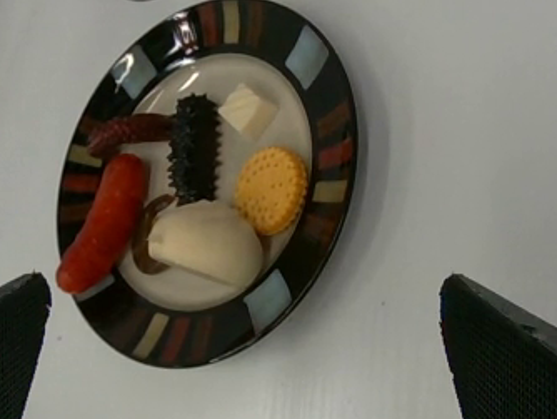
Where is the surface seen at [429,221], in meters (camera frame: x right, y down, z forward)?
(0.074, 0.006, 0.324)

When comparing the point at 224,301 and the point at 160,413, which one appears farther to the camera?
the point at 160,413

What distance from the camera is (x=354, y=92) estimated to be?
1.192 ft

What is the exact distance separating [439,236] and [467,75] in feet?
0.27

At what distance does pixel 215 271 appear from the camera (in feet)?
1.06

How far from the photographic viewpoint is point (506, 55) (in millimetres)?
321

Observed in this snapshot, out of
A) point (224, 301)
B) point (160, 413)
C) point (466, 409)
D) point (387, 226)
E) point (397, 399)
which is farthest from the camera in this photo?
point (160, 413)

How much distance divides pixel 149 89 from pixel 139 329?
159 mm

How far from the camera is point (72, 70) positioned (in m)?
0.51

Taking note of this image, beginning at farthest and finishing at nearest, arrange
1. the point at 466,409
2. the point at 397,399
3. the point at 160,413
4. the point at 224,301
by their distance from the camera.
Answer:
the point at 160,413 > the point at 224,301 > the point at 397,399 > the point at 466,409

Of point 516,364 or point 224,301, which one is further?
point 224,301

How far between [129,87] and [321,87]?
0.15 meters

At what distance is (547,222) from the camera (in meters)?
0.29

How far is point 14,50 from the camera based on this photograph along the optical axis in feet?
1.86

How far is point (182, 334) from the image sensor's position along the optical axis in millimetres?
366

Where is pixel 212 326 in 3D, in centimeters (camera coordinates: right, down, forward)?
(-3.6, 6.3, 35.7)

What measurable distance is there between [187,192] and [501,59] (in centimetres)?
18.6

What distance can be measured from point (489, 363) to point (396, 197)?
218 mm

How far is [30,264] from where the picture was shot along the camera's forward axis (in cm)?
48.5

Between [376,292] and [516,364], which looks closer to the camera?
[516,364]

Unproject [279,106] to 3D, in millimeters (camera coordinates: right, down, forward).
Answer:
(0, -60, 376)

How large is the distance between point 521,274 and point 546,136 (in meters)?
0.07

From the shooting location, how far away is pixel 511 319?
11.6cm
